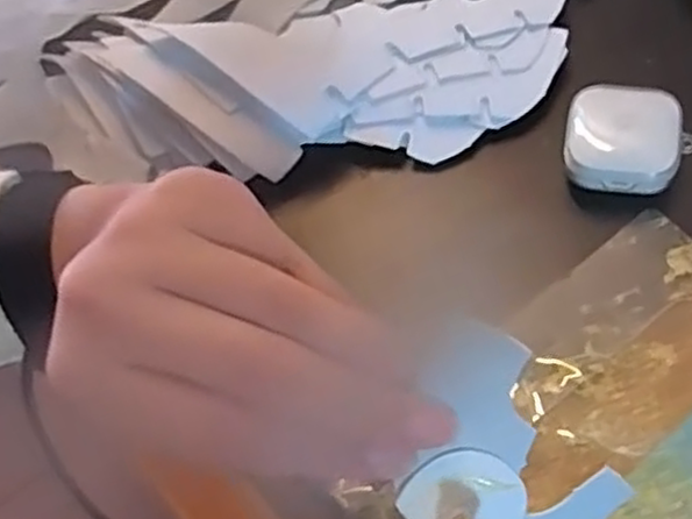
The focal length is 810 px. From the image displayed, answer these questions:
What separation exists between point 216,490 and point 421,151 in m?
0.184

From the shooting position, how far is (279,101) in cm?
40.0

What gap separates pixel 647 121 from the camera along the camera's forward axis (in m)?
0.365

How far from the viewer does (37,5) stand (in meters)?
0.419

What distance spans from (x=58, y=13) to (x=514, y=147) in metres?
0.224

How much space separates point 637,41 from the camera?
425 millimetres

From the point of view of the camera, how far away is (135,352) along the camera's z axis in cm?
20.3

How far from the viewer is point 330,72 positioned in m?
0.405

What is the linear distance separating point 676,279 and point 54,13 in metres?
0.315

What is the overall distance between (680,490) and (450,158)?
19.2 cm

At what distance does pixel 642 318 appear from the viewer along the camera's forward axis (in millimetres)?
337

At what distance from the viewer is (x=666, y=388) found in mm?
317

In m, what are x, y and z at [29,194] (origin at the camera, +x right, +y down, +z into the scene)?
(-0.101, -0.020, 0.293)

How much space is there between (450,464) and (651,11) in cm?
32.8

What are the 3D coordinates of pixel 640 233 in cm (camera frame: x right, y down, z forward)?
(13.7, -1.3, 36.0)

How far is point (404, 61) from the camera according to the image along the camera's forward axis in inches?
15.98

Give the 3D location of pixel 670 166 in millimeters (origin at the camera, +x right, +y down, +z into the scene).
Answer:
(147, -42, 352)
